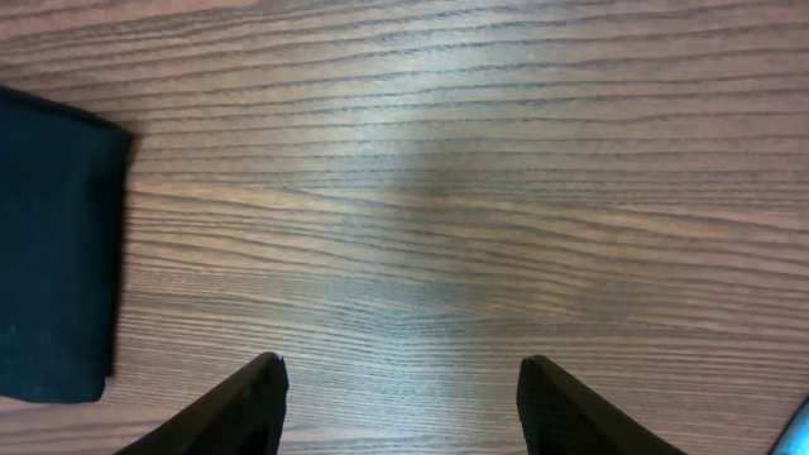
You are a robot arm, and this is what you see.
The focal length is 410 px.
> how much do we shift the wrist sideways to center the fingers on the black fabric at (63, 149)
19.6cm left
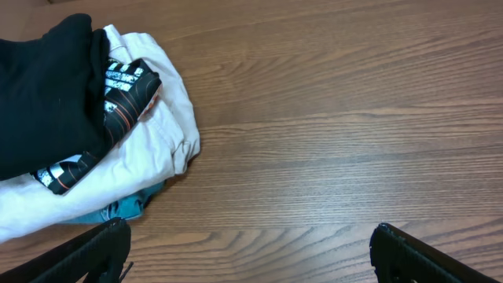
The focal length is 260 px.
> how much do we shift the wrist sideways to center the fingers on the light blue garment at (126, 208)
16.1cm left
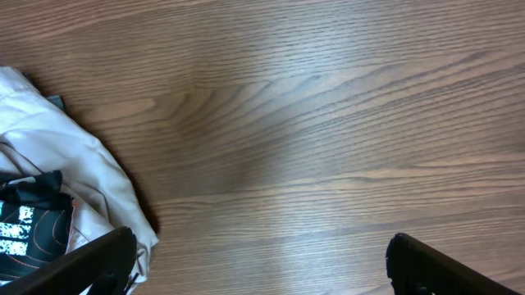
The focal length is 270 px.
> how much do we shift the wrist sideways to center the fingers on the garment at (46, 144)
21.5cm left
